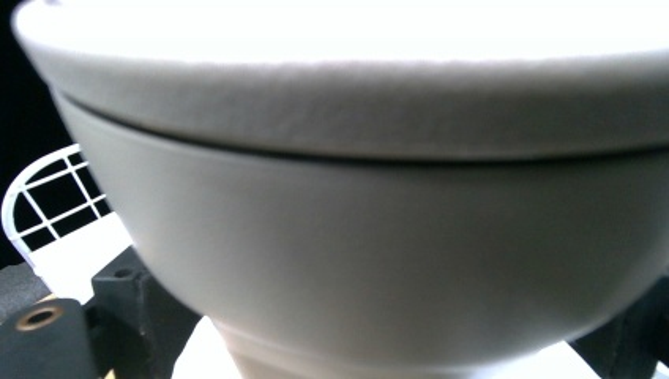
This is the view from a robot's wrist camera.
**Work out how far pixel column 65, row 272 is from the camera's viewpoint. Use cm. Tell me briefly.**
The depth of pixel column 65, row 272 is 19.0 cm.

